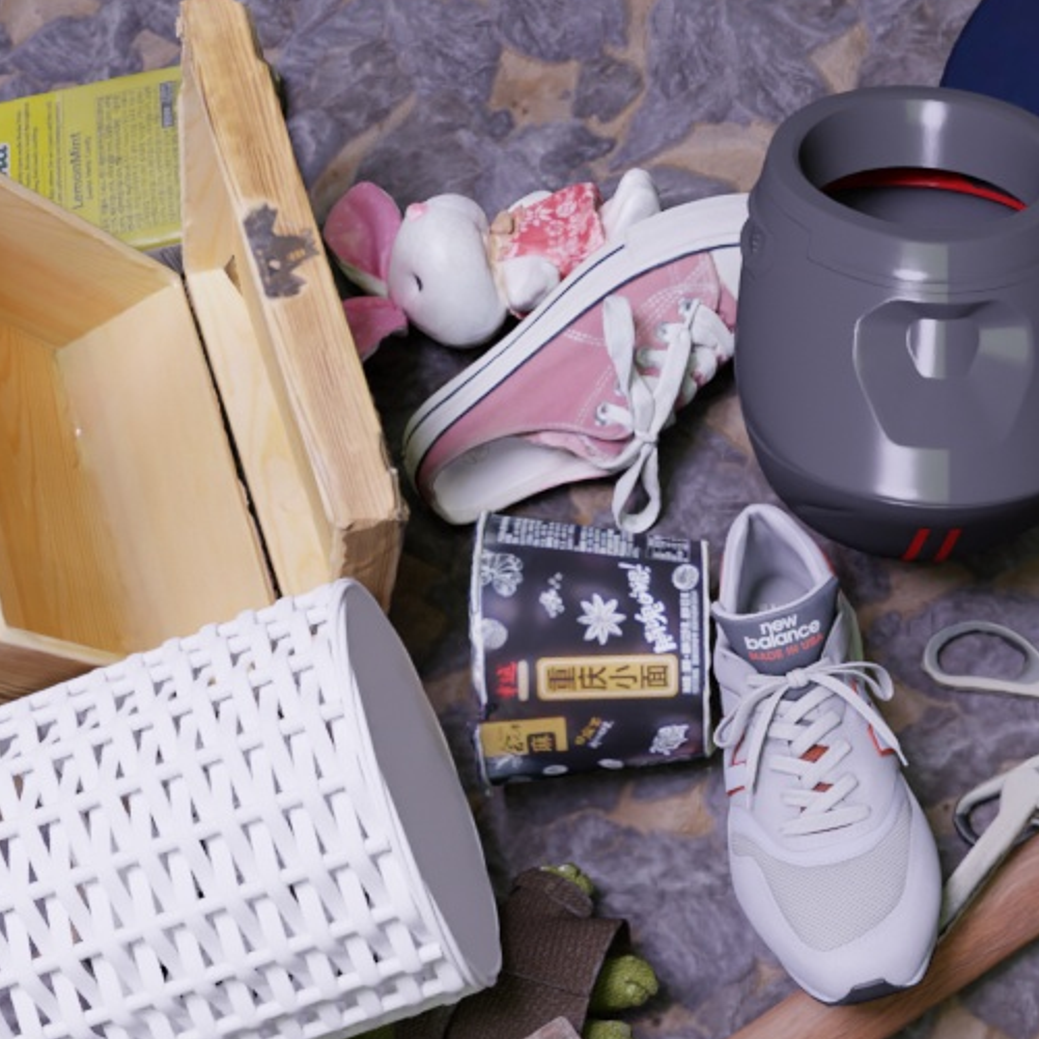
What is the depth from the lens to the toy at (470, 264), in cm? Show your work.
Edge pixels: (325, 243), (661, 208)
Physical span parallel to the image plane: about 17.7 cm
Span in pixels = sqrt((661 - 325)^2 + (243 - 208)^2) = 338 px
Focal length: about 1900 px
Distance from the camera = focal length * physical span / span in pixels = 1900 * 17.7 / 338 = 99.5 cm
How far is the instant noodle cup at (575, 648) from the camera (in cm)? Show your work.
Edge pixels: (499, 512), (499, 785)
Physical span parallel to the image plane: about 13.0 cm
Span in pixels = 785 - 512 = 273 px
Distance from the camera = focal length * physical span / span in pixels = 1900 * 13.0 / 273 = 90.5 cm
